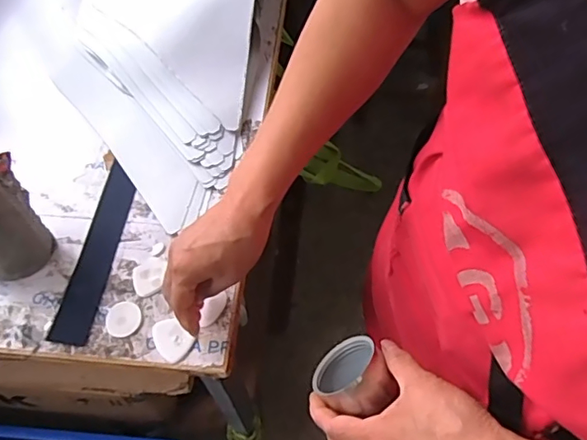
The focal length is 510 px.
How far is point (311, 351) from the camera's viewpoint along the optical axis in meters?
1.275

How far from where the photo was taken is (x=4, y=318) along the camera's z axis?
1.723 feet

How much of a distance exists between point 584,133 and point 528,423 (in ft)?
0.800

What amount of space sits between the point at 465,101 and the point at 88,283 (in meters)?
0.430

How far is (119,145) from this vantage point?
2.076 feet

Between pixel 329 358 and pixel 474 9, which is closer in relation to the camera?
pixel 474 9

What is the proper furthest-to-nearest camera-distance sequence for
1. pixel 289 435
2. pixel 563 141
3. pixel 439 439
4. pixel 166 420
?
pixel 289 435, pixel 166 420, pixel 439 439, pixel 563 141

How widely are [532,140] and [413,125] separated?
1262 millimetres

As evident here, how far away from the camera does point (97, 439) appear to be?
885 millimetres

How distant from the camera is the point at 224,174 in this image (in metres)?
0.615

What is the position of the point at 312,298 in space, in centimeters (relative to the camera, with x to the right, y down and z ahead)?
(4.6, 20.0, 133.0)

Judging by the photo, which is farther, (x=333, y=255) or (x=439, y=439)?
(x=333, y=255)

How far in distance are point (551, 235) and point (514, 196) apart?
0.025 m

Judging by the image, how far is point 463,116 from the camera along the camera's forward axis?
286 mm

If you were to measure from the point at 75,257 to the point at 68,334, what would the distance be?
8.8cm

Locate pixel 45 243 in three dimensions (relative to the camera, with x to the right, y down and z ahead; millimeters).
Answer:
(-264, 24, 546)

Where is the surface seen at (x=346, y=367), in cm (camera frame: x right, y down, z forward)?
(4.7, 12.9, 46.3)

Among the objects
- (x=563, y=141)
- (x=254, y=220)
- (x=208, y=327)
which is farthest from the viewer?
(x=208, y=327)

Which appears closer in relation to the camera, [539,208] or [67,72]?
[539,208]

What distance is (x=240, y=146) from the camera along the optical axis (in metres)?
0.639

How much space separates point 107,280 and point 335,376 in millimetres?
260

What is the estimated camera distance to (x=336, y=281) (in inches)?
53.39

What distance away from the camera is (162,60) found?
2.166 ft
